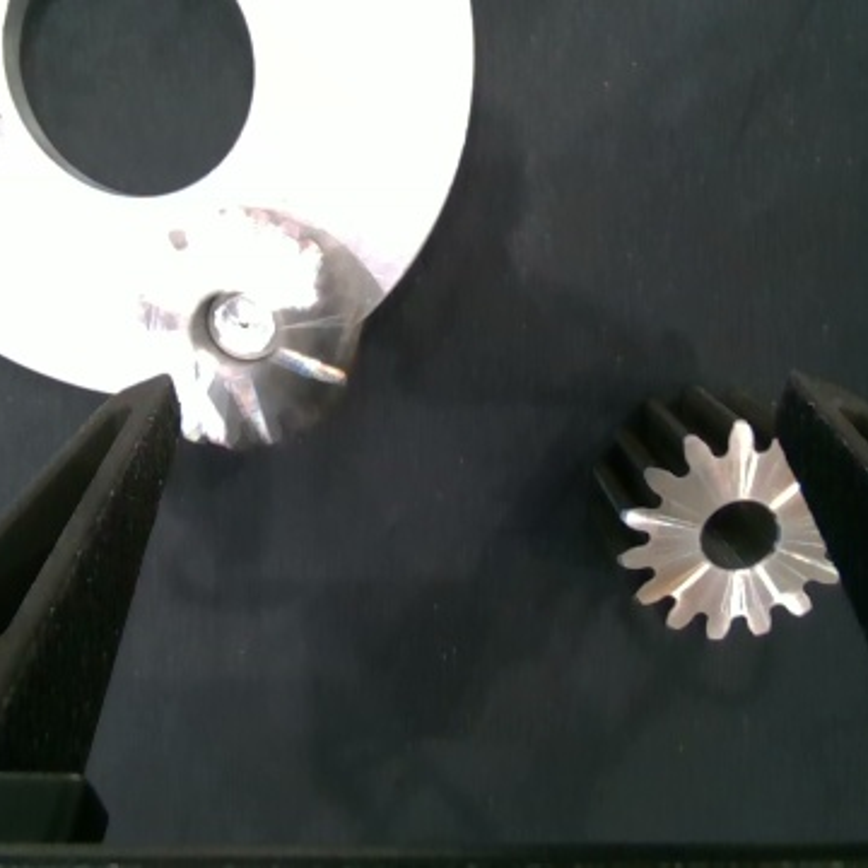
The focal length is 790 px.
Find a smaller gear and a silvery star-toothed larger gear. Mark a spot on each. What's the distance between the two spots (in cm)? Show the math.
Smaller gear: at (736, 555), depth ~ 16.7 cm
Silvery star-toothed larger gear: at (741, 478), depth ~ 15.7 cm
Gap in the image plane ~ 1.7 cm
Depth gap = 16.7 - 15.7 = 1.0 cm
Straight-line distance = sqrt(gap in the image plane**2 + depth gap**2) = sqrt(1.7**2 + 1.0**2) = 2.0 cm
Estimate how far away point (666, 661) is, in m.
0.205
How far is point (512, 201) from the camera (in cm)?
16.9
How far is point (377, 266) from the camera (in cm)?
16.9
